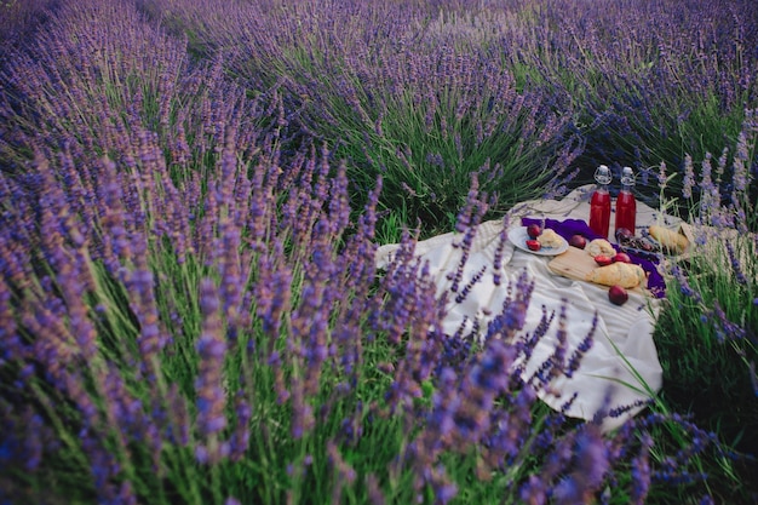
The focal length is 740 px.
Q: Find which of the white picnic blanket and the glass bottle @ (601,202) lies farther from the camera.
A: The glass bottle.
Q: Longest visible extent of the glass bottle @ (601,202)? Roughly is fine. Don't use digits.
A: Twenty-five centimetres.
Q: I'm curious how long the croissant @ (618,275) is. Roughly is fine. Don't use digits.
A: Nineteen centimetres.
